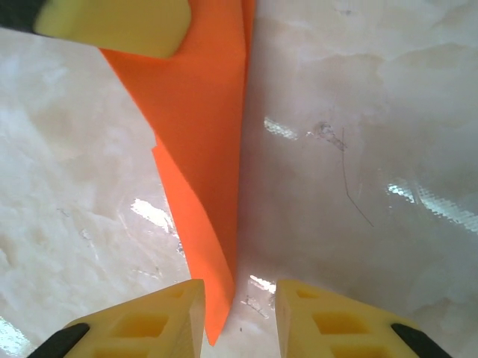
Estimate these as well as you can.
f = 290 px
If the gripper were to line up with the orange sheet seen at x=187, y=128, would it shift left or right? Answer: left
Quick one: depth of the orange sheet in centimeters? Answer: about 9.5 centimetres
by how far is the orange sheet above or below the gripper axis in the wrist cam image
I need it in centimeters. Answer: up 4.7 centimetres
